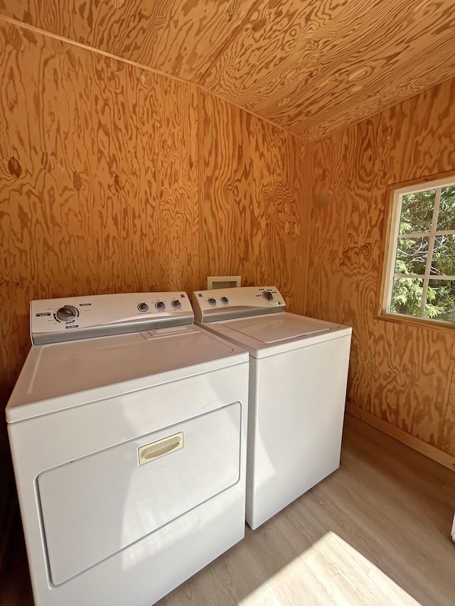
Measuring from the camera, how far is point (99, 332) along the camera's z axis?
4.02ft

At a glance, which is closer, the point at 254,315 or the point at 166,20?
the point at 166,20

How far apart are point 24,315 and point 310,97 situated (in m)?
2.14

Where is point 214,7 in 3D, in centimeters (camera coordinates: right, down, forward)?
(-6, -126, 110)

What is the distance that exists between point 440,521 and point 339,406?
2.21 feet

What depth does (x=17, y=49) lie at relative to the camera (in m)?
1.19

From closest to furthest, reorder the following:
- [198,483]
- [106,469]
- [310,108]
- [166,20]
[106,469] < [198,483] < [166,20] < [310,108]

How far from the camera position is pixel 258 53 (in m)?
1.33

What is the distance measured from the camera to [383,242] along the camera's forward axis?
73.2 inches

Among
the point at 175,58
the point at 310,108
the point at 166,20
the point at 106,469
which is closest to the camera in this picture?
the point at 106,469

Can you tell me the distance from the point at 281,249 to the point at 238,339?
1291 mm

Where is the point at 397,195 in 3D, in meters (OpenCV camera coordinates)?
(1.18, -0.75, 1.79)

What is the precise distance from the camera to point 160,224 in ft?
5.39

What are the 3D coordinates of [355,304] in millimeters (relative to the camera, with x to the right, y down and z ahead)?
(1037, 11, 2092)

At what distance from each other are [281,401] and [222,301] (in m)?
0.70

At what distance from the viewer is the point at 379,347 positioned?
1.95 m

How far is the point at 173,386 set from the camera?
0.86 m

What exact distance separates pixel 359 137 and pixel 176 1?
58.1 inches

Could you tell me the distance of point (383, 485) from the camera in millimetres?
1502

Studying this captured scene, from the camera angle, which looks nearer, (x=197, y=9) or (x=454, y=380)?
(x=197, y=9)

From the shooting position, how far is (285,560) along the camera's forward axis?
1.12m

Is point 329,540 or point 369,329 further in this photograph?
point 369,329

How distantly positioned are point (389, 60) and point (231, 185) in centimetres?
106
